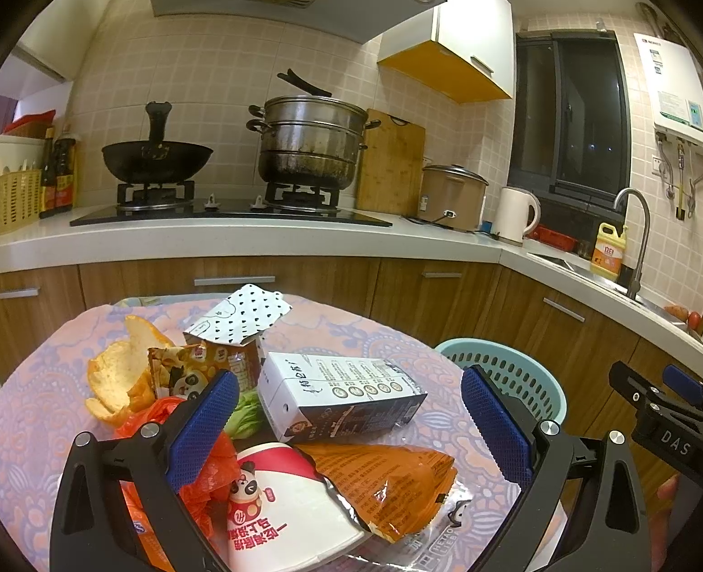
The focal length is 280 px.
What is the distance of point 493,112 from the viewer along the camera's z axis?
1061 mm

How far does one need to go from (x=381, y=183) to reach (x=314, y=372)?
106.1 cm

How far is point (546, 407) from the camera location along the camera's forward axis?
1.243 feet

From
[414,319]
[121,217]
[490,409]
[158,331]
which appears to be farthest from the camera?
[414,319]

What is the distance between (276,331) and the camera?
33.5 centimetres

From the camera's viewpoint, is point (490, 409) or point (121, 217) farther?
point (121, 217)

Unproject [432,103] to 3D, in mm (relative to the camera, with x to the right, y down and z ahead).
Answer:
(396, -895, 1106)

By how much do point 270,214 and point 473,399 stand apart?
50.1 cm

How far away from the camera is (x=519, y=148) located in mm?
1235

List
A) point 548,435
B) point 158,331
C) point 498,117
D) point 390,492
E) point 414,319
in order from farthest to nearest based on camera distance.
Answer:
1. point 498,117
2. point 414,319
3. point 158,331
4. point 390,492
5. point 548,435

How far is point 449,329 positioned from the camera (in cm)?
80.5

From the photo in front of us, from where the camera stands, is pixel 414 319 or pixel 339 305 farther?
pixel 414 319

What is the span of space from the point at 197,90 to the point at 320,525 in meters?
1.116

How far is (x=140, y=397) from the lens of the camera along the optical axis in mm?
129

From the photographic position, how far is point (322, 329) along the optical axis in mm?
362

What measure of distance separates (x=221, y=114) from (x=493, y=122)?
1.226 m

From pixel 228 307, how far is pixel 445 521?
0.244 m

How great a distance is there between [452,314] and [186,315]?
2.290 ft

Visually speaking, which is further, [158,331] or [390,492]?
[158,331]

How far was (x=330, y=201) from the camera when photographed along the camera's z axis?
809 millimetres

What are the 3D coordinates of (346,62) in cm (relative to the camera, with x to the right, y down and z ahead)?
(-2.0, -91.8, 86.7)

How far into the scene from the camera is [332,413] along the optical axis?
163 millimetres

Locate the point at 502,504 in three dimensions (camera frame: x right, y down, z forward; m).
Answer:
(0.122, 0.174, 0.145)
